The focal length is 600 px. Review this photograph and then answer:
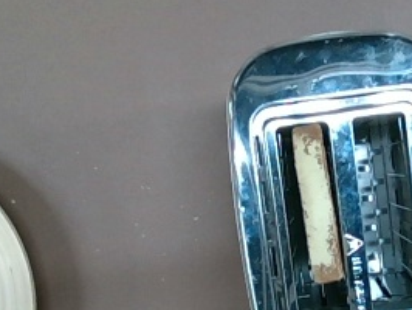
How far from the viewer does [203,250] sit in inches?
23.51

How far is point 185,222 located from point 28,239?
0.521ft

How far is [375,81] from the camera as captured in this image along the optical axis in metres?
0.395

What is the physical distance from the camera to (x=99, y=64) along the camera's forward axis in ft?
2.031

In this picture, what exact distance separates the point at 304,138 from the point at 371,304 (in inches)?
4.90

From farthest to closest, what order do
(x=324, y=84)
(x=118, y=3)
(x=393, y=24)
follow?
(x=118, y=3), (x=393, y=24), (x=324, y=84)

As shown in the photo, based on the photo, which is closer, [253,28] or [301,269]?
[301,269]

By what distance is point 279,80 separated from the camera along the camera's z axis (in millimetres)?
408

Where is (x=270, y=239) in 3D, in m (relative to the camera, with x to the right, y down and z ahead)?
(0.044, 0.058, 0.409)

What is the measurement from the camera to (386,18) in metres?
0.574

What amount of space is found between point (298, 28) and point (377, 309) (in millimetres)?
293

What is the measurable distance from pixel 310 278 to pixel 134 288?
9.60 inches

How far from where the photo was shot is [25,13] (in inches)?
24.89

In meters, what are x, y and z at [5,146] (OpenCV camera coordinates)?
(-0.194, -0.005, 0.634)

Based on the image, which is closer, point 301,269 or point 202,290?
point 301,269

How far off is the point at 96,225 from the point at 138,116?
0.115 metres

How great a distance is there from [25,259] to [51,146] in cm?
11.3

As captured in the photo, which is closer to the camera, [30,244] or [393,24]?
[393,24]

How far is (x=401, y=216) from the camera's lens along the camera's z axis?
0.431m

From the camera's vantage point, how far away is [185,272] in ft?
1.968

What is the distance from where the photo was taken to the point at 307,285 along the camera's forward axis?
1.381ft

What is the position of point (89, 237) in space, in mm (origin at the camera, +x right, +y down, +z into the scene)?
(-115, 84, 618)

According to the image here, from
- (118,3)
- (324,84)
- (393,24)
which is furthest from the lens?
(118,3)
